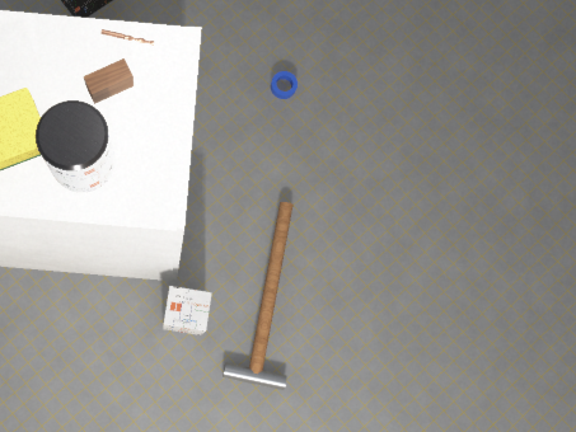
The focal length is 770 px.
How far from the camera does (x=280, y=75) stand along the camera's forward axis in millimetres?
1488

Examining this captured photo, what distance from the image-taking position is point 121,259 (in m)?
1.15

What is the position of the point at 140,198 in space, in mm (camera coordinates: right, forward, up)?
(-166, 860, 19)

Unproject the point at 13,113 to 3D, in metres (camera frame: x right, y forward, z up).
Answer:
(-0.301, 0.820, 0.113)

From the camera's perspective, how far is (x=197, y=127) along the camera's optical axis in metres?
1.46

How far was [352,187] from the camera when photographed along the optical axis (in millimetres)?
1489

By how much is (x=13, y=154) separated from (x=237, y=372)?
0.68m

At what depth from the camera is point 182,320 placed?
3.930 feet

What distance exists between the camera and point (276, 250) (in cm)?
141.8

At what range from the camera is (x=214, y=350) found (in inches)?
54.81

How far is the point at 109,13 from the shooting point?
4.852ft

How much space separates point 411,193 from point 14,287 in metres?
0.76

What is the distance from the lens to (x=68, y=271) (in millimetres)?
1359

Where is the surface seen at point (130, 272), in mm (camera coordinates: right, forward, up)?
(-270, 1310, -98)

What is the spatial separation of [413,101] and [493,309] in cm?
42.0
